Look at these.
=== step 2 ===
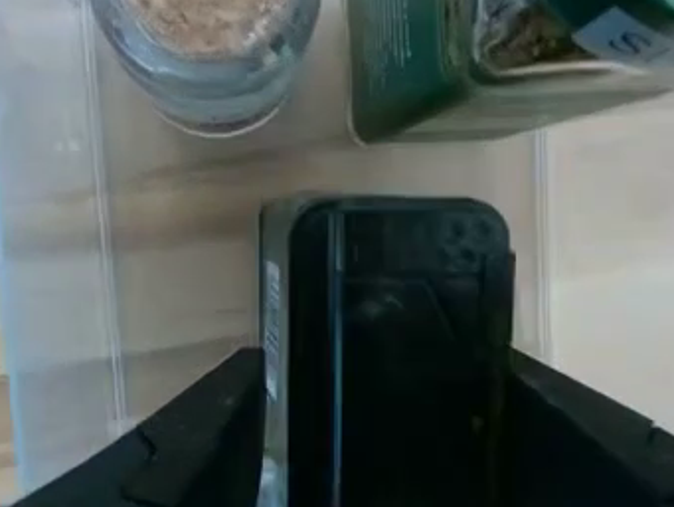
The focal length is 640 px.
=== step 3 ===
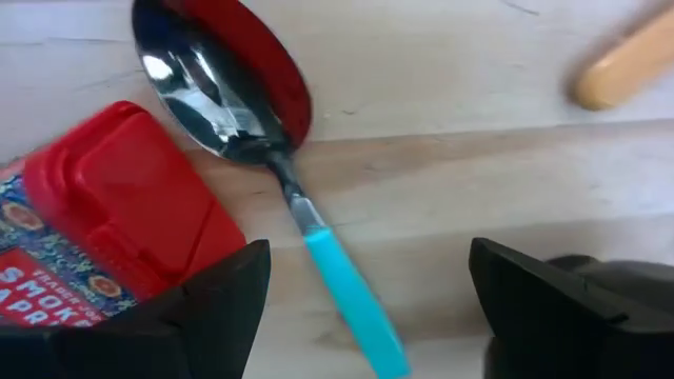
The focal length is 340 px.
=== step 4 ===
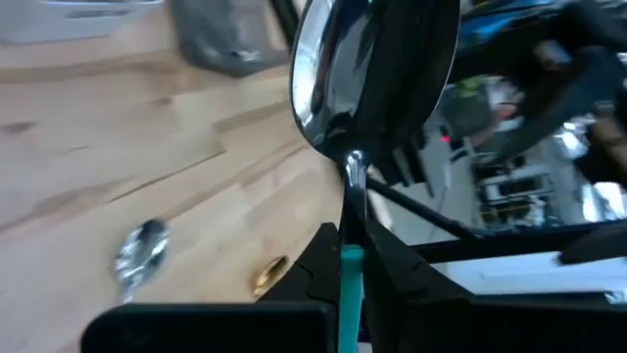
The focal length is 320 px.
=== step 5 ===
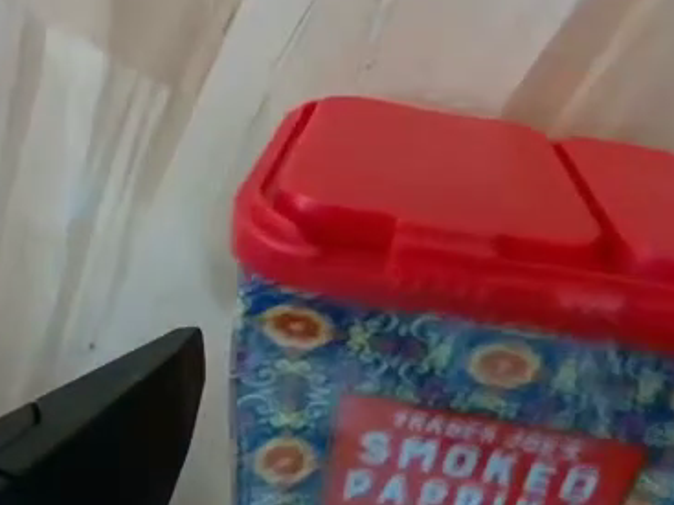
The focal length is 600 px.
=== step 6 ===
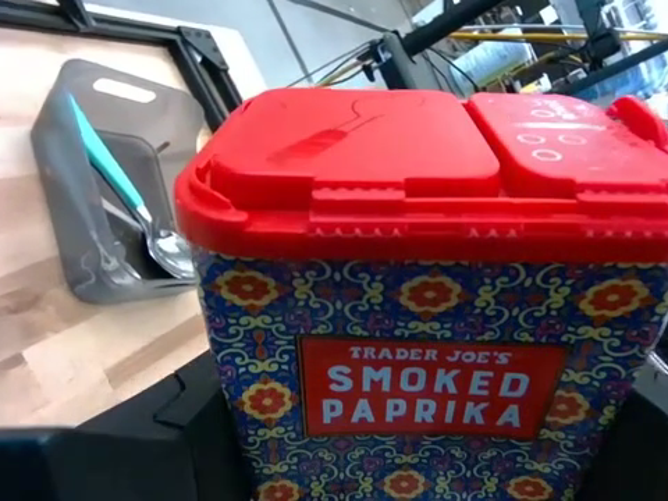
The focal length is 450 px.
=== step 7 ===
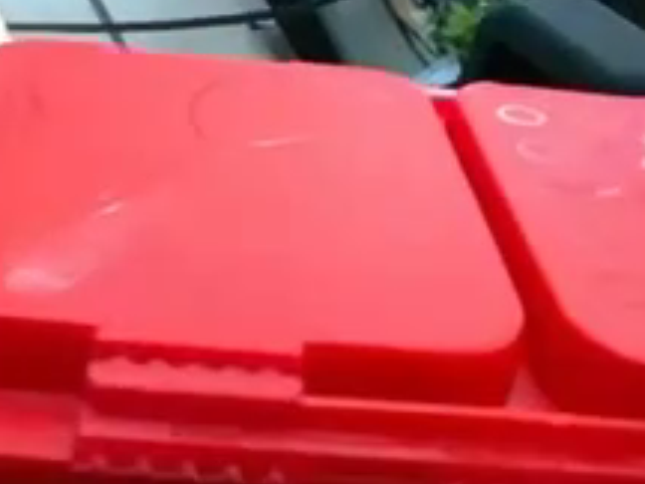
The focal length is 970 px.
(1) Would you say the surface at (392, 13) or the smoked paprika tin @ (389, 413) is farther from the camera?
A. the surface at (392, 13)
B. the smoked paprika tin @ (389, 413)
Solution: A
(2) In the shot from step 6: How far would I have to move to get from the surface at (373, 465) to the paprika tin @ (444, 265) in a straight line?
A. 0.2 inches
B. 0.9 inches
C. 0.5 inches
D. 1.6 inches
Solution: D
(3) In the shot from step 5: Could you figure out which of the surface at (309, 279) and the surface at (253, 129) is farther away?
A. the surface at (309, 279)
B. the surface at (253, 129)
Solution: B
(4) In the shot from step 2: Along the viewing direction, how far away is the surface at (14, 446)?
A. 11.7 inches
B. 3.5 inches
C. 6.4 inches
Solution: C
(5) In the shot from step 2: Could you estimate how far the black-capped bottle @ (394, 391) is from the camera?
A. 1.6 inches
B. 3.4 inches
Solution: B
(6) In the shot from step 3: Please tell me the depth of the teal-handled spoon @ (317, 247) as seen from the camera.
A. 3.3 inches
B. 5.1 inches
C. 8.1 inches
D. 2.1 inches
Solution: B
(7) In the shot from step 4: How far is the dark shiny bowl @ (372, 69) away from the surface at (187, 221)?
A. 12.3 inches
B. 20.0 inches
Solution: A
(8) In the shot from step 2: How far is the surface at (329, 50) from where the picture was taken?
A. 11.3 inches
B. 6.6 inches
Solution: B
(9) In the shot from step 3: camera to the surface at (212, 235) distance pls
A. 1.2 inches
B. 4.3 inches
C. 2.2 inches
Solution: B
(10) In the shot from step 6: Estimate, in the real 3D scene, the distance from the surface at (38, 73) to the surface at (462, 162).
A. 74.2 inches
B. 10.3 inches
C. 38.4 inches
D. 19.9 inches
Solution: D
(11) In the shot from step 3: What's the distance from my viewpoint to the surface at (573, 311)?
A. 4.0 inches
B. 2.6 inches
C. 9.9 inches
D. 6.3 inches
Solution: B
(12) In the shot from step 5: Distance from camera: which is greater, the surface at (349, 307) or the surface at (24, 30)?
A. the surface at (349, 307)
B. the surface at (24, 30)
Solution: B
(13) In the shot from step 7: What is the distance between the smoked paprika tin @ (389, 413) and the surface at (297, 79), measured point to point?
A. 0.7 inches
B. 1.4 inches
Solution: B
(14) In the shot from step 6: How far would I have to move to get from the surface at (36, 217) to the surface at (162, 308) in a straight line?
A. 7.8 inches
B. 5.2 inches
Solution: B
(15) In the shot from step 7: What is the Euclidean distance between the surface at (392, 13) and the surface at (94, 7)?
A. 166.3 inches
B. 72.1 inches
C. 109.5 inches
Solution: B
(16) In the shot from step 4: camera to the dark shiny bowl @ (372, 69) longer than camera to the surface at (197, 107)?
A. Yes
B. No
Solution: B
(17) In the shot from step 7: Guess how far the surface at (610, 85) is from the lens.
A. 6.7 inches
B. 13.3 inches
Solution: A
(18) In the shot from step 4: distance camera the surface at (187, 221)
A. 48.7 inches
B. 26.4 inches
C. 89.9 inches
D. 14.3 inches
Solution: D
